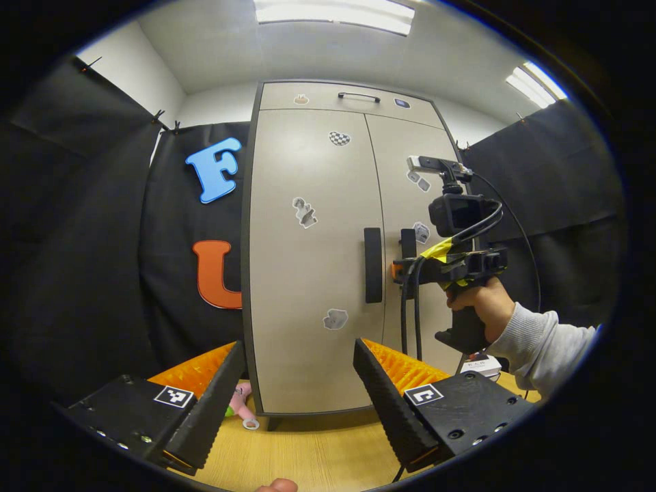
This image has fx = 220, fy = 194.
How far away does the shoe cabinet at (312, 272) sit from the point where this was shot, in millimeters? ~363 mm.
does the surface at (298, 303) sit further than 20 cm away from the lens Yes.
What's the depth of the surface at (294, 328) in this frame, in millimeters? ~348 mm.
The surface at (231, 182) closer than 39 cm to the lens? No.
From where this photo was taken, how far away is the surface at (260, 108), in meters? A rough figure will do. ~0.38 m.
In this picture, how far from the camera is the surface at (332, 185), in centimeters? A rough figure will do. ~39 cm.
